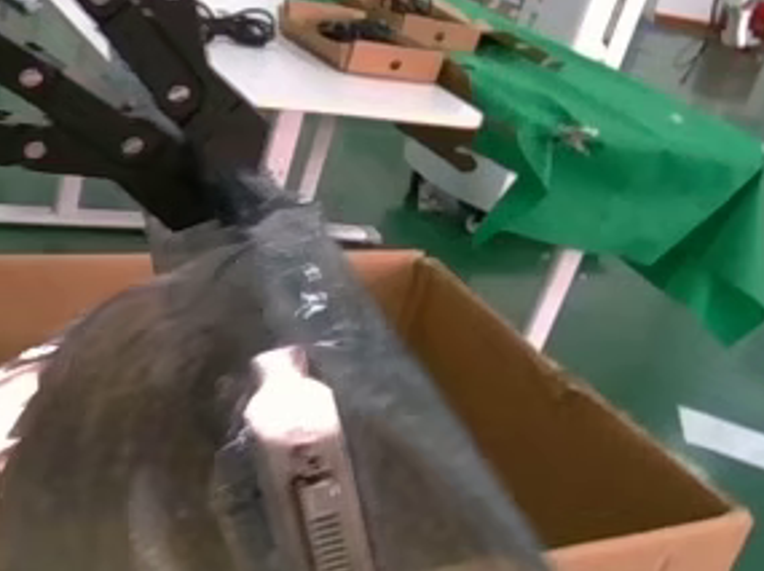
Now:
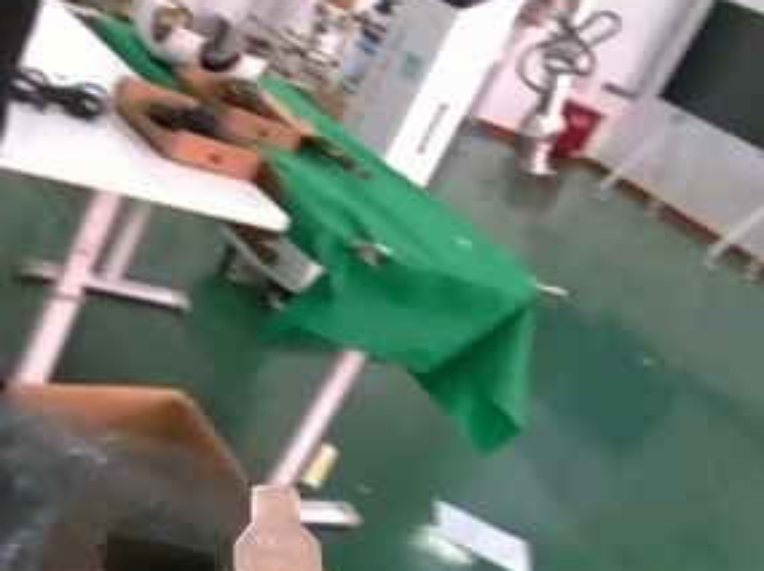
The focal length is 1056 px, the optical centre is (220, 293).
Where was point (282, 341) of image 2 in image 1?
[486, 259]
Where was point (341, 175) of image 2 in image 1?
[530, 68]
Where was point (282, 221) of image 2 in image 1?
[477, 118]
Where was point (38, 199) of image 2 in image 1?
hidden
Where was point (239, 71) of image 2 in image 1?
out of view
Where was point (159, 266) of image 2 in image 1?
[345, 207]
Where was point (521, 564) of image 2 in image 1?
out of view
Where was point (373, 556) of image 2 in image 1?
hidden
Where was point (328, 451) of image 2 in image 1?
hidden
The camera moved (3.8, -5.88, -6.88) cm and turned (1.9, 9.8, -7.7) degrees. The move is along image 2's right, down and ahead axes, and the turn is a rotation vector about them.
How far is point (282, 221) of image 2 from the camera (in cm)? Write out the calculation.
In image 1: (477, 118)
Lens distortion: small
Without the rotation = (477, 118) rotated by (-1.9, -9.8, 7.7) degrees = (309, 181)
Disparity in y = 181 - 221 = -40 px
Pixels from centre = 181 - 293 = -112 px
Depth = (focal length × move down - pixels from centre × move ahead) / disparity = (1056 × (-5.88) - (-112) × (-6.88)) / (-40) = (-6209.28 - 770.56) / (-40) = -6979.84 / (-40) = 174.5 cm
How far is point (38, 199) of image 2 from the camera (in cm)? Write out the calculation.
In image 1: hidden, so can't triangulate
Estimated depth ≈ 334.5 cm
